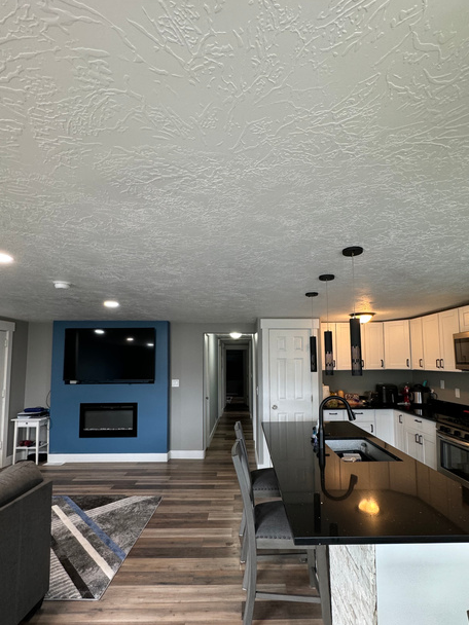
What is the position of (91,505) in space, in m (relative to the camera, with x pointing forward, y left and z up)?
(3.72, 1.56, -2.12)

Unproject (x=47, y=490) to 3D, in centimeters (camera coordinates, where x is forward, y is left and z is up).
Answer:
(224, 122, -117)

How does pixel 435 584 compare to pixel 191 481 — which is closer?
pixel 435 584

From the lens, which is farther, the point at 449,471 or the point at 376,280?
the point at 449,471

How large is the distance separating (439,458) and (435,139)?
4.05m

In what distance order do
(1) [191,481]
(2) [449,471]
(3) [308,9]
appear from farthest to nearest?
(1) [191,481] > (2) [449,471] > (3) [308,9]

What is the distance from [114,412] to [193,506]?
2451mm

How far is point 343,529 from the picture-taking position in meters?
1.17

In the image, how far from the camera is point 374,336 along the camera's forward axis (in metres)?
5.47

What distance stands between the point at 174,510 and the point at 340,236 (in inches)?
126

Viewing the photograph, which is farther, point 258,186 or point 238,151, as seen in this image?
point 258,186

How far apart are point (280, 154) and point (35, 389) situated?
6.08 metres

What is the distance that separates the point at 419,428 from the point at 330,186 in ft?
13.7

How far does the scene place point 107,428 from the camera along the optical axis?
555 centimetres

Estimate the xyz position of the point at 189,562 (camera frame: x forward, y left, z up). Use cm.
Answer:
(255, 34, -193)

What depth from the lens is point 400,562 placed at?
3.94 feet

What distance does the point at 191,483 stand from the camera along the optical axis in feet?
14.6

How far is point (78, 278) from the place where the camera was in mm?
3026

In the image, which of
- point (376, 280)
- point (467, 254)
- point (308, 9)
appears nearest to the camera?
point (308, 9)

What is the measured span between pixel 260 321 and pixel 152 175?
391cm

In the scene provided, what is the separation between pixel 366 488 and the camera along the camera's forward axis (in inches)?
64.4

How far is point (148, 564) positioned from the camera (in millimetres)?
2535

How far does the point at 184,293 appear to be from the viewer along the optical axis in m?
3.64
